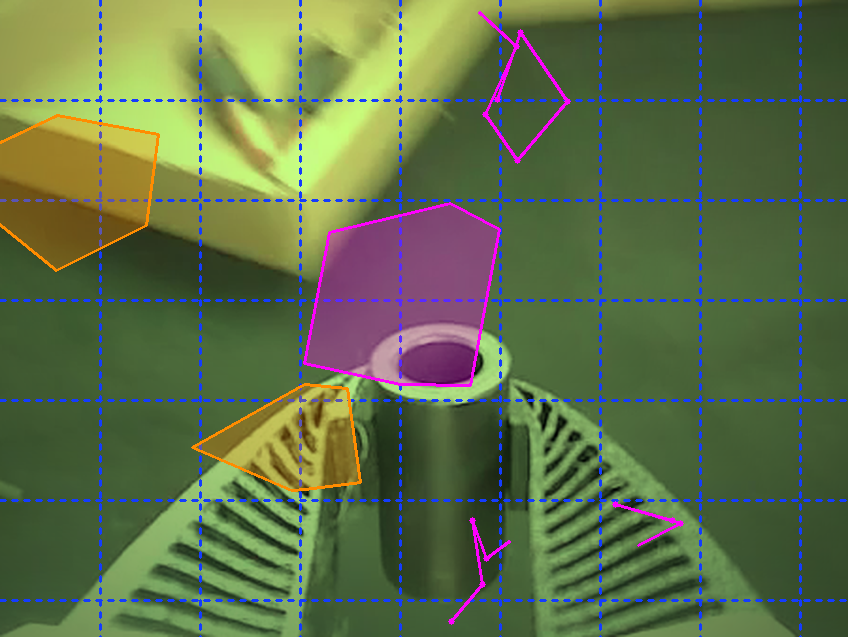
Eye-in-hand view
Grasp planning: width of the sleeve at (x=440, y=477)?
1.9 cm or so.
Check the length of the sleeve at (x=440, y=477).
My estimate is 4.1 cm.
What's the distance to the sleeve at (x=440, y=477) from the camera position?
Depth: 12.0 cm.
